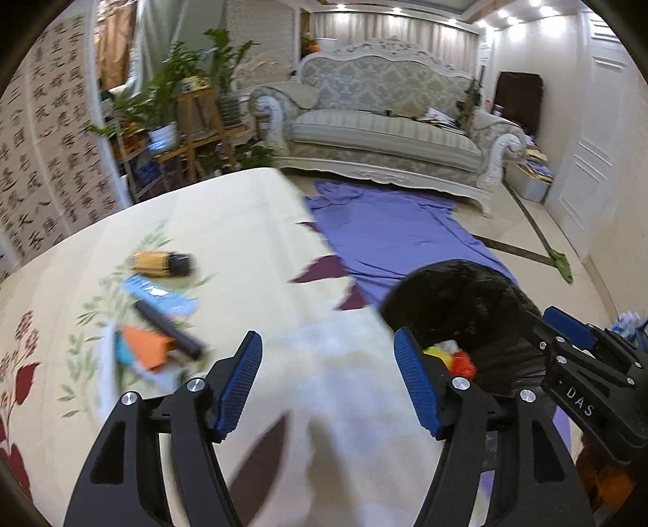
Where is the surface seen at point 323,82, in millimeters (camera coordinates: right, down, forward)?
(-32, -1593, 1641)

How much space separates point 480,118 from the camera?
1.258 m

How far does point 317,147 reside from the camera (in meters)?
1.482

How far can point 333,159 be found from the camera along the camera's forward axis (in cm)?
151.8

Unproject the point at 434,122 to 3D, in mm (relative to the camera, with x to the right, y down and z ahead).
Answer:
(725, -1021, 1352)

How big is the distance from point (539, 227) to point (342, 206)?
5.518 ft

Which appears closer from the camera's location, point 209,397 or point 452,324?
point 209,397

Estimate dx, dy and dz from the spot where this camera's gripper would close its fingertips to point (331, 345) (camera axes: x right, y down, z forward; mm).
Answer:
(3, 14, 31)

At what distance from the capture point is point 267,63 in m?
2.553

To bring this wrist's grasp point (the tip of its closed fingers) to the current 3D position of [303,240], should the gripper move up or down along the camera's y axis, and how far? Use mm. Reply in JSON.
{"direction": "up", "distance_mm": 66}

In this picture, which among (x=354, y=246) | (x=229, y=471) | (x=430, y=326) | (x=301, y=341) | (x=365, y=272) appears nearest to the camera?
(x=229, y=471)

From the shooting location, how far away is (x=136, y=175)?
1.054 m

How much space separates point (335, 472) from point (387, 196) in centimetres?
159.0

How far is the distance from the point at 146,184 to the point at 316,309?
155.9cm

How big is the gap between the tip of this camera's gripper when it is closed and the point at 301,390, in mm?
42

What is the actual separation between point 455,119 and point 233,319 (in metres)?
2.137

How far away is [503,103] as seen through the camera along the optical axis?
222.8 cm

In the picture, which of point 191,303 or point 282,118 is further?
point 282,118

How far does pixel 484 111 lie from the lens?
1302 millimetres

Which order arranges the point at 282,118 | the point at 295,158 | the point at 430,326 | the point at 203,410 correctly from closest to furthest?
1. the point at 203,410
2. the point at 430,326
3. the point at 282,118
4. the point at 295,158

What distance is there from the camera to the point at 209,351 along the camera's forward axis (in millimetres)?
155

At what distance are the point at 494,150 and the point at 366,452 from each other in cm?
171.7

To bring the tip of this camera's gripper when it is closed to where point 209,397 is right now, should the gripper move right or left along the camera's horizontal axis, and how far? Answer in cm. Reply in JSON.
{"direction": "left", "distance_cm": 4.0}

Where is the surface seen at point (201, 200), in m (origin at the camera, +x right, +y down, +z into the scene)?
(-0.173, -0.100, 0.301)

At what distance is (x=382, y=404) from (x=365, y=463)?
0.039 metres

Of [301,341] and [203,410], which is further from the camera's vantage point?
[301,341]

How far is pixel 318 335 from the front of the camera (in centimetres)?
16.7
